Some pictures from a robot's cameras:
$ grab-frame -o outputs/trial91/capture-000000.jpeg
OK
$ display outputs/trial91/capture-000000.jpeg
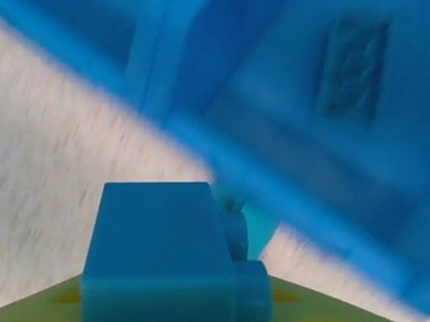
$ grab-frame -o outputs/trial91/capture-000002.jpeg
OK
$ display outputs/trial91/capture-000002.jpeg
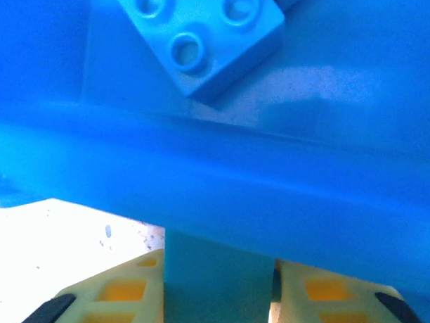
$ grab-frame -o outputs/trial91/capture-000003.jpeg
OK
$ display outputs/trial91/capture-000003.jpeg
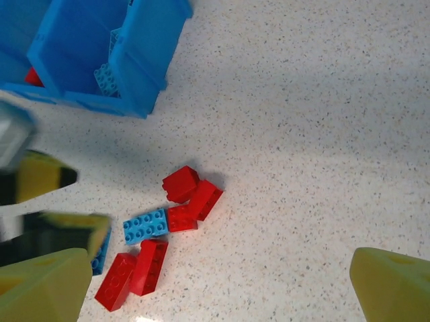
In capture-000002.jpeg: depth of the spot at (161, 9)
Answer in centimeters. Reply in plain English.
The distance between the lens and the spot at (161, 9) is 6.8 cm.
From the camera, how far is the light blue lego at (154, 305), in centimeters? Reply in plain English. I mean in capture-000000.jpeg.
The z-distance from the camera to the light blue lego at (154, 305) is 6.3 cm.
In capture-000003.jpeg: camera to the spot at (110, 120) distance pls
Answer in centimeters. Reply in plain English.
The distance between the lens and the spot at (110, 120) is 43.6 cm.
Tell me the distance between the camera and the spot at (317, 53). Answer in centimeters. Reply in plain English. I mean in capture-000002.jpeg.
The scene depth at the spot at (317, 53) is 8.1 cm.
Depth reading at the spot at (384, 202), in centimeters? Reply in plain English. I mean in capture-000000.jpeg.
The range from the camera to the spot at (384, 202) is 27.3 cm.
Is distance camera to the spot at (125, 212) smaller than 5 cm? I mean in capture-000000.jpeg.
No.
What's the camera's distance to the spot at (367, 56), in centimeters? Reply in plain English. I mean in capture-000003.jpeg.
In camera coordinates, the spot at (367, 56) has a depth of 33.2 cm.
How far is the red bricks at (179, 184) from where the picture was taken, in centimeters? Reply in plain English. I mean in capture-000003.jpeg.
The camera's distance to the red bricks at (179, 184) comes out to 33.1 cm.
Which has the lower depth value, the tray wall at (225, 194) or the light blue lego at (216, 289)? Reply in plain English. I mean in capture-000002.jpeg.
Comparing the tray wall at (225, 194) and the light blue lego at (216, 289), the smaller distance from the camera belongs to the tray wall.
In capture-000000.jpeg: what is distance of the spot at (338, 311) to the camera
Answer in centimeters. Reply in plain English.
By my estimate, the spot at (338, 311) is 7.7 cm from the camera.
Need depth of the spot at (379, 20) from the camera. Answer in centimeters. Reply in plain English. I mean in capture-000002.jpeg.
The spot at (379, 20) lies at roughly 7.6 cm from the camera.
